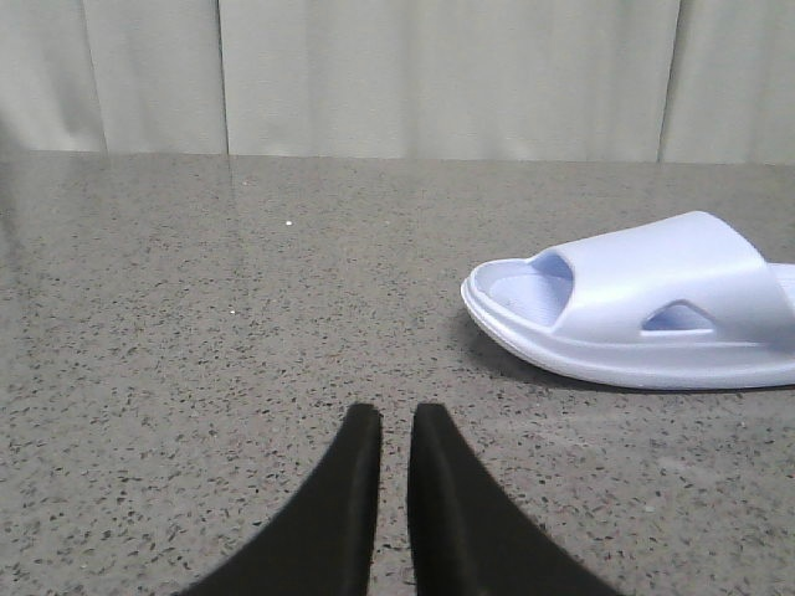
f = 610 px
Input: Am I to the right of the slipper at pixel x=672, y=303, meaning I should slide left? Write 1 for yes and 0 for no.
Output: 0
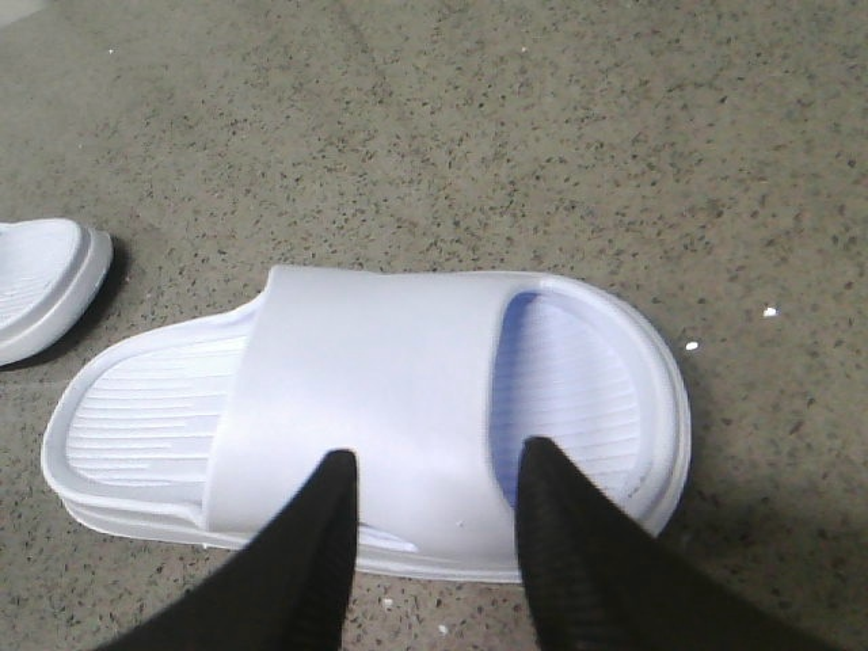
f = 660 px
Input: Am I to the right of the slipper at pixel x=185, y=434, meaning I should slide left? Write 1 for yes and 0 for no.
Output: 1
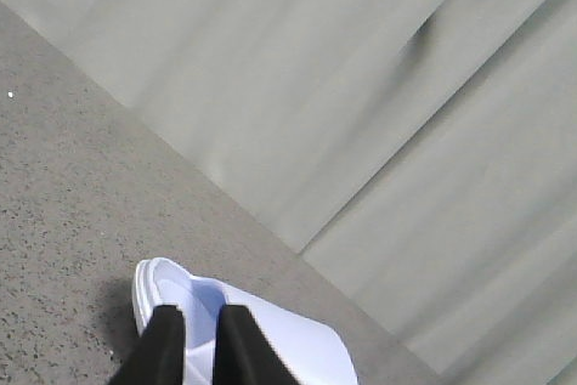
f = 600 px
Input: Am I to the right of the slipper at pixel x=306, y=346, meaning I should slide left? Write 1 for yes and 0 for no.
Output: 0
